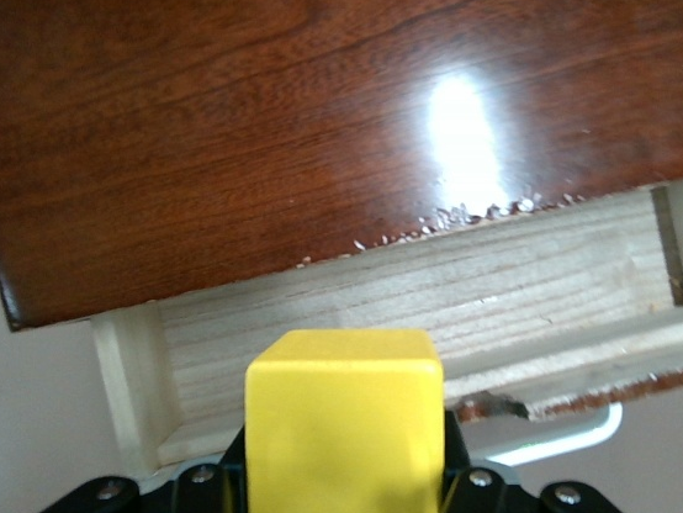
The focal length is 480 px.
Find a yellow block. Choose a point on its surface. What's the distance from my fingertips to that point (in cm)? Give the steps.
Where the fingertips would meet: at (357, 435), depth ≈ 16.4 cm
Yellow block: at (345, 402), depth ≈ 12.2 cm
Ahead = object depth - fingertip depth = 12.2 - 16.4 = -4.2 cm
Right of the fingertips ≈ 0.0 cm
Down from the fingertips ≈ -2.4 cm
Total distance = sqrt(ahead^2 + right^2 + down^2) = sqrt((-4.2)^2 + 0.0^2 + (-2.4)^2) = 4.8 cm
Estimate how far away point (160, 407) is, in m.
0.24
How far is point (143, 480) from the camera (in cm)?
21.8
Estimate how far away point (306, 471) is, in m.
0.12
